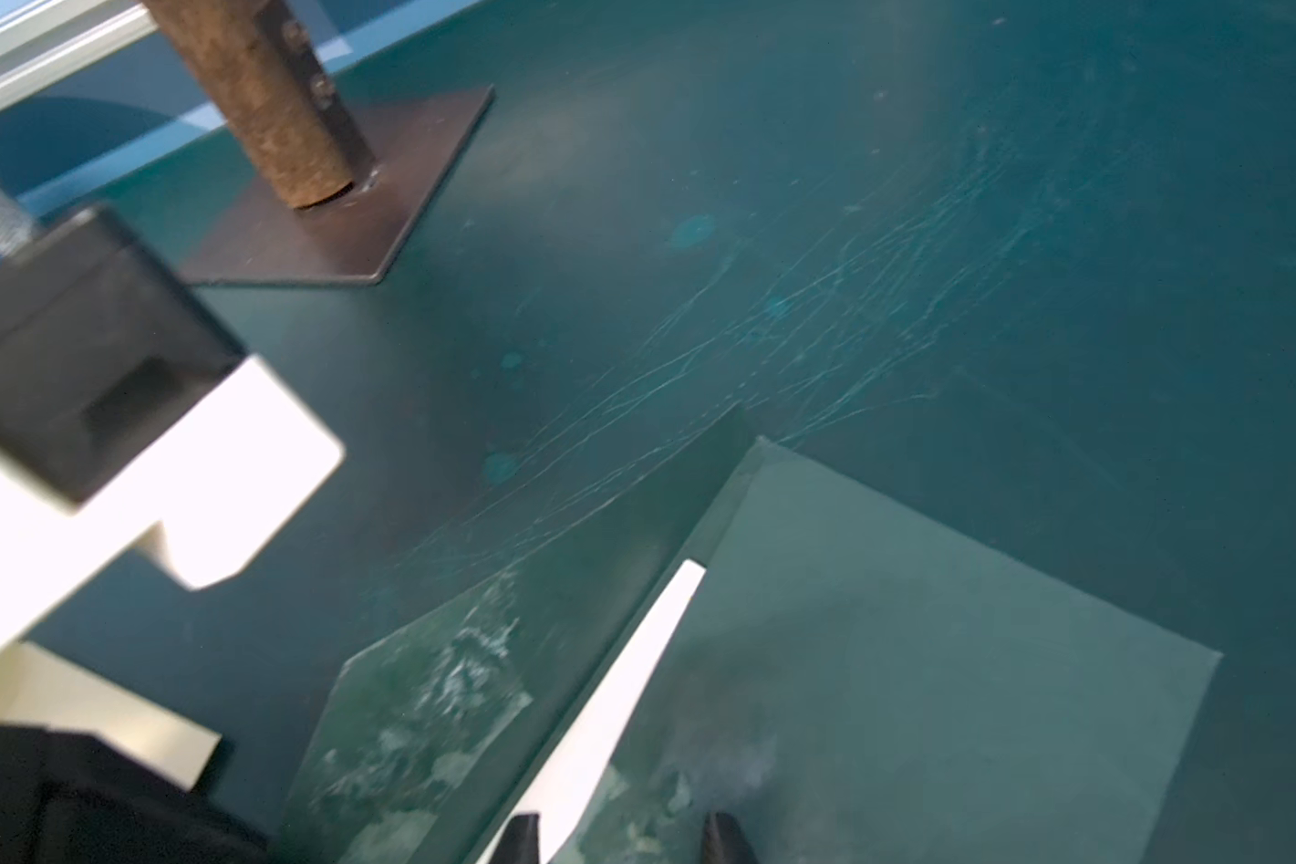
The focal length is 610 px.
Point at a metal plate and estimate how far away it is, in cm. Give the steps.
Location: (331, 243)
Opposite edges: (237, 284), (478, 120)
Apparent size = √((478 − 237)² + (284 − 120)²) = 292 px
Physical size ≈ 16.0 cm
Depth = focal length × physical size / apparent size = 610 × 16.0 / 292 = 33.4 cm
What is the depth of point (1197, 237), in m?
0.20
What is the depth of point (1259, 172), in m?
0.20
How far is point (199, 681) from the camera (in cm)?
20.9
